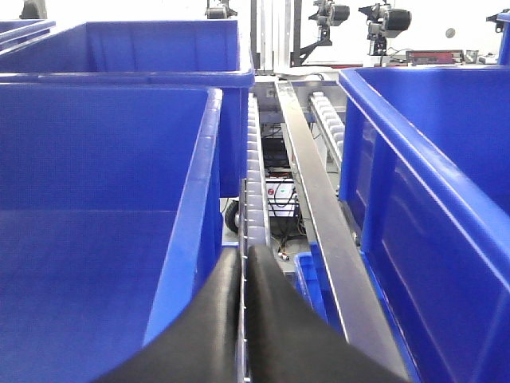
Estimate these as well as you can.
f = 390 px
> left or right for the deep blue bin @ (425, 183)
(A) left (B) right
B
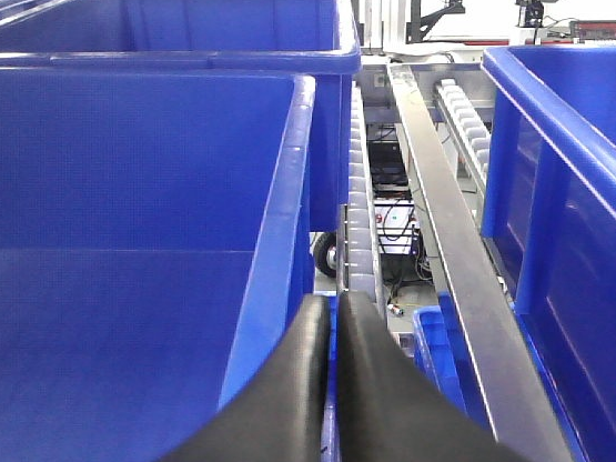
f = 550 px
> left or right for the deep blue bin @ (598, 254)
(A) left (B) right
B
